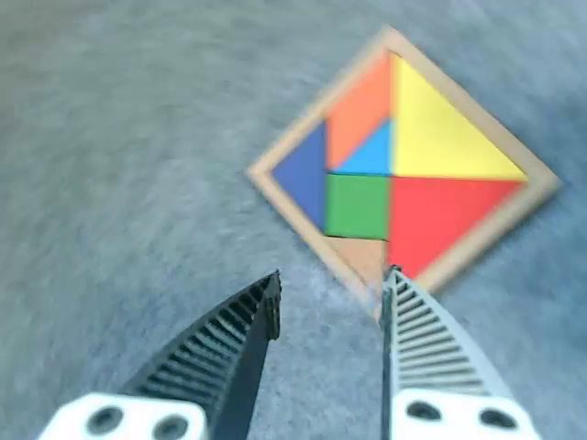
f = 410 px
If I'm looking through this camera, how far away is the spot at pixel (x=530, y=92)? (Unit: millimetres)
227 millimetres

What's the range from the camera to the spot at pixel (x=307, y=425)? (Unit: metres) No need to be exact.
0.24 metres

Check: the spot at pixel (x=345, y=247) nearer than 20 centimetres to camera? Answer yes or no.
no

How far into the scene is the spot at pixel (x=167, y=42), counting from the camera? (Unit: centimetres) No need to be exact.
29 centimetres

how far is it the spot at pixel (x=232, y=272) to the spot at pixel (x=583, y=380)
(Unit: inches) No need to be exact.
8 inches

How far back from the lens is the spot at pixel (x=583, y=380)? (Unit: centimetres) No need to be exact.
21 centimetres

